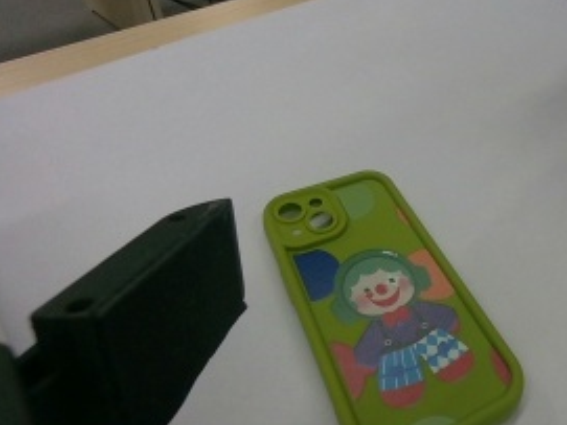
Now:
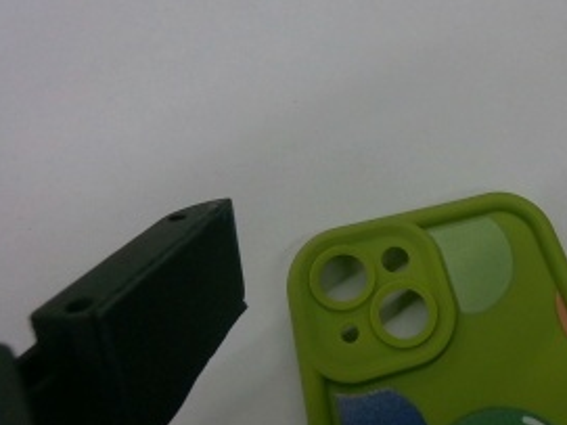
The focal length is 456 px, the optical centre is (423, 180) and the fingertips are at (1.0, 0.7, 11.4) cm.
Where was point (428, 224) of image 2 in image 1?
[332, 187]
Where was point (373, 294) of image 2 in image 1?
[305, 215]
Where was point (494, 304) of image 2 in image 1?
[366, 214]
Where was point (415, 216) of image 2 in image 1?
[324, 184]
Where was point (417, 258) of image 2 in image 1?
[326, 201]
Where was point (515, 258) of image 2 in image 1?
[375, 197]
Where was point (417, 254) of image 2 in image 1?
[326, 200]
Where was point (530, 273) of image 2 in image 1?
[382, 202]
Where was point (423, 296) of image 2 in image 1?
[331, 213]
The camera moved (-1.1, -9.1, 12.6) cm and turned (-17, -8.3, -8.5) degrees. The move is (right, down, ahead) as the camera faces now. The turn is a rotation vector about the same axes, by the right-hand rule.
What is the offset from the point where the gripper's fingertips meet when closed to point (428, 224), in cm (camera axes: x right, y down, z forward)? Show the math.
Match in image 1: (332, 187)
Lens distortion: small
With the camera's turn undone = (332, 187) rotated by (17, 8.3, 8.5) degrees = (407, 40)
Parallax in y = 40 - 224 = -184 px
Pixels from centre = 40 - 180 = -140 px
Depth = (focal length * move down - pixels from centre * move ahead) / parallax = (456 * (-9.1) - (-140) * 12.6) / (-184) = (-4149.6 - (-1764)) / (-184) = -2385.6 / (-184) = 13.0 cm
Right of the camera = (x - centre x) * depth / focal length = (428 - 423) * 13.0 / 456 = 0.1 cm
Down from the camera = (y - centre y) * depth / focal length = (224 - 180) * 13.0 / 456 = 1.3 cm
From the fingertips = (right, down, depth) - fingertips = (0.1, 1.3, 13.0) - (1.0, 0.7, 11.4) = (-0.9, 0.6, 1.6) cm
Is that point where the fingertips would close? maybe
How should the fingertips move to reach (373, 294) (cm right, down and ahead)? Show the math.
Match in image 1: (305, 215)
Lens distortion: small
With the camera's turn undone = (305, 215) rotated by (17, 8.3, 8.5) degrees = (378, 66)
Parallax in y = 66 - 294 = -228 px
Pixels from centre = 66 - 180 = -114 px
Depth = (focal length * move down - pixels from centre * move ahead) / parallax = (456 * (-9.1) - (-114) * 12.6) / (-228) = (-4149.6 - (-1436.4)) / (-228) = -2713.2 / (-228) = 11.9 cm
Right of the camera = (x - centre x) * depth / focal length = (373 - 423) * 11.9 / 456 = -1.3 cm
Down from the camera = (y - centre y) * depth / focal length = (294 - 180) * 11.9 / 456 = 3.0 cm
From the fingertips = (right, down, depth) - fingertips = (-1.3, 3.0, 11.9) - (1.0, 0.7, 11.4) = (-2.3, 2.3, 0.5) cm
Is that point where the fingertips would close? no
